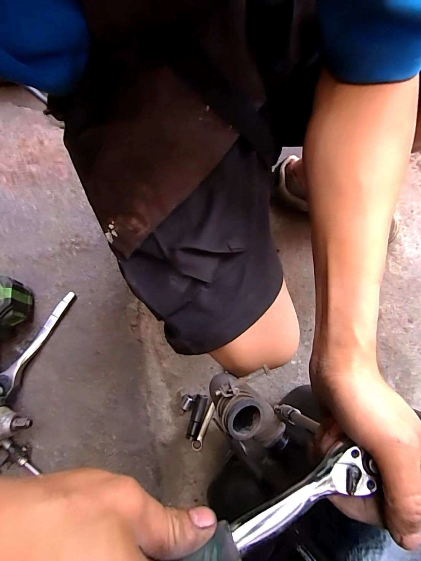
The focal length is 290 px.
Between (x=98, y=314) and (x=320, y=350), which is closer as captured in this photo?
(x=320, y=350)

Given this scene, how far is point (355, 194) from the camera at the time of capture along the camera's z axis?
0.729 ft

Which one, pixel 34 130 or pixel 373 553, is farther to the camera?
pixel 34 130

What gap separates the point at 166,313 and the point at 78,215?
0.424 meters

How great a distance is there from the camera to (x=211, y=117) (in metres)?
0.313

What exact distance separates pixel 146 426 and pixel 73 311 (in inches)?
10.14

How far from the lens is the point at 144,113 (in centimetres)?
28.4

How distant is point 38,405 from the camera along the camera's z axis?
1.771 feet

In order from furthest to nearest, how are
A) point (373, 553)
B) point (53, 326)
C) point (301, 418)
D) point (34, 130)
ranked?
point (34, 130) → point (53, 326) → point (301, 418) → point (373, 553)

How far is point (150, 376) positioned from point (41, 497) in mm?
462

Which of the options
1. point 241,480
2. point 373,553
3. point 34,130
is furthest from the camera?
point 34,130

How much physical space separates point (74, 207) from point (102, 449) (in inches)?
18.71

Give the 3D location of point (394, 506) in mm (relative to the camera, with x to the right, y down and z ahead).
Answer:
(105, 129, 167)

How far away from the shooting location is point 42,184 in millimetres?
634

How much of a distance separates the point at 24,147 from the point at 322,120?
689 mm

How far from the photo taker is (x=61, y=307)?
0.570 metres

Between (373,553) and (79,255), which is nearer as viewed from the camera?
(373,553)

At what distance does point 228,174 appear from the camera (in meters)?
0.320

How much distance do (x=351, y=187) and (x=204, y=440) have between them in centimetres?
51.2

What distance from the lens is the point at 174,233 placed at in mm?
300

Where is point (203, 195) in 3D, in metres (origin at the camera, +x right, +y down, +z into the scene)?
(-0.008, -0.089, 0.309)

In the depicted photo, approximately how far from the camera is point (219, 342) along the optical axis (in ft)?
0.962

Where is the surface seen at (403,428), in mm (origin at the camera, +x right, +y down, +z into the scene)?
(114, 87, 173)
